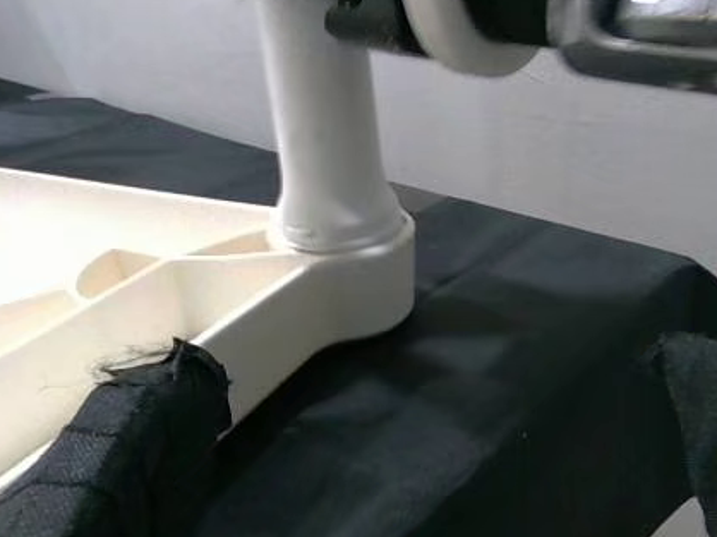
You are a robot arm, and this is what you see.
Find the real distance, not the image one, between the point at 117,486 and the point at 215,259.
Somewhere around 21.6 cm.
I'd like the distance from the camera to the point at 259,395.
Roughly 24.9 cm.
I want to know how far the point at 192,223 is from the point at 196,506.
Best guess: 25.1 cm.
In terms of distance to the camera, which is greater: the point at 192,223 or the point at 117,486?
It's the point at 192,223.
